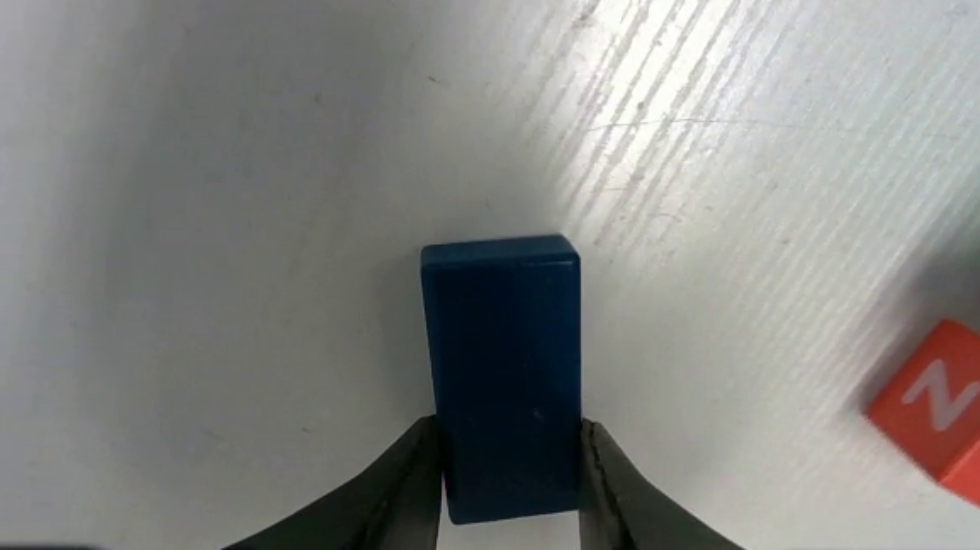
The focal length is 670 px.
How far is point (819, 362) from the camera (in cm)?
15.4
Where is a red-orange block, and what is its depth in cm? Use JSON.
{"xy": [953, 408], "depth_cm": 13.9}
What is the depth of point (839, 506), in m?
0.174
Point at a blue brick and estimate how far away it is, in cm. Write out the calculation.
Pixel: (500, 297)
Opposite edges: (434, 386), (580, 370)
Size in the image = sqrt((580 - 434)^2 + (386 - 370)^2) = 147 px
Physical size ≈ 2.9 cm
Depth = focal length * physical size / size in the image = 670 * 2.9 / 147 = 13.2 cm
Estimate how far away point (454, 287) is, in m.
0.122
